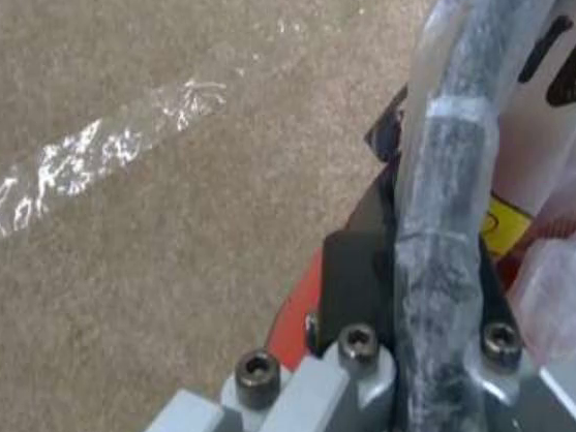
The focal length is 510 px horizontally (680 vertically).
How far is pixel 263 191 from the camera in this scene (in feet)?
1.662

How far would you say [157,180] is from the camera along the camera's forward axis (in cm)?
49.1

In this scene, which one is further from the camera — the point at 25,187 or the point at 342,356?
the point at 25,187

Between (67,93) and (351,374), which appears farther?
(67,93)

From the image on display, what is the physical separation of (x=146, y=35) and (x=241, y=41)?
0.098 m

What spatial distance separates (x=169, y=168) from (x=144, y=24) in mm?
133

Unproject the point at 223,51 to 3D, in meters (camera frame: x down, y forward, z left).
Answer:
(-0.134, 0.560, 0.067)

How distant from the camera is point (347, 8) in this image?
0.610 meters

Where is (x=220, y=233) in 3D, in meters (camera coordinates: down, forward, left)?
(0.012, 0.483, 0.061)

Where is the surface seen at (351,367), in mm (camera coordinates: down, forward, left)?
(23, 100, -13)

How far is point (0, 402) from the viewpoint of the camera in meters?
0.406

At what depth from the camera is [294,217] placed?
19.72 inches

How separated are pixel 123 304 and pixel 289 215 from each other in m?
0.160

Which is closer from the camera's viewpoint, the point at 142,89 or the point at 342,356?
the point at 342,356

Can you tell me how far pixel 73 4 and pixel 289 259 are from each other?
29.4 cm

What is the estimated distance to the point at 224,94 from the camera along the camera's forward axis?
0.539 meters

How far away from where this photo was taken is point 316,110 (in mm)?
552

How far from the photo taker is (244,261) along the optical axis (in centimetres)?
47.7

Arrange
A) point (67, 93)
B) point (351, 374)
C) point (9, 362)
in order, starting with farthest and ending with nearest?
1. point (67, 93)
2. point (9, 362)
3. point (351, 374)

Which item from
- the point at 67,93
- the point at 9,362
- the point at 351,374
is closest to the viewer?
the point at 351,374

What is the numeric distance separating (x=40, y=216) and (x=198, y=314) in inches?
5.68

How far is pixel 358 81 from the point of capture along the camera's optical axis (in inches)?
22.62

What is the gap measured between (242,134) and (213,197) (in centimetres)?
6.2
